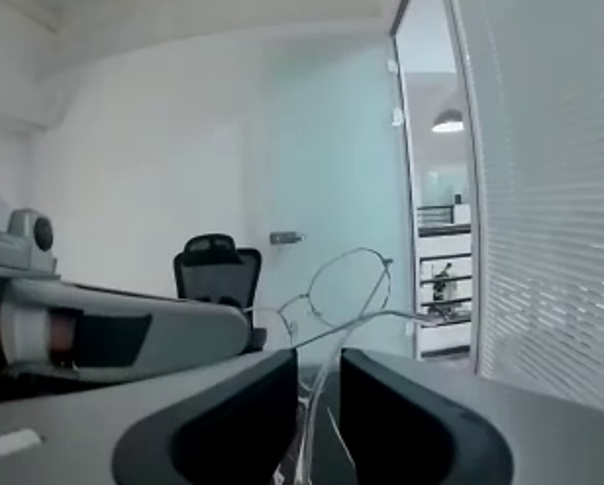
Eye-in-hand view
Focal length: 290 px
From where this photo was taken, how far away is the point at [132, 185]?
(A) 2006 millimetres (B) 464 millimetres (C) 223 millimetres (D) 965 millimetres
A
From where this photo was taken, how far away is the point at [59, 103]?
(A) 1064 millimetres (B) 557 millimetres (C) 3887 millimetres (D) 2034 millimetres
D
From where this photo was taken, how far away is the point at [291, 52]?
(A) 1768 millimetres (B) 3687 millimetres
A
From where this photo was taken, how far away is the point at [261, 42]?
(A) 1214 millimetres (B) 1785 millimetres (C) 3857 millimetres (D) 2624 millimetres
B
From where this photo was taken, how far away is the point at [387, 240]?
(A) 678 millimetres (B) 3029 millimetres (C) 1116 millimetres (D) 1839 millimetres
D
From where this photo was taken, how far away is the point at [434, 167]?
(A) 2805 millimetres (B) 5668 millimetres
A
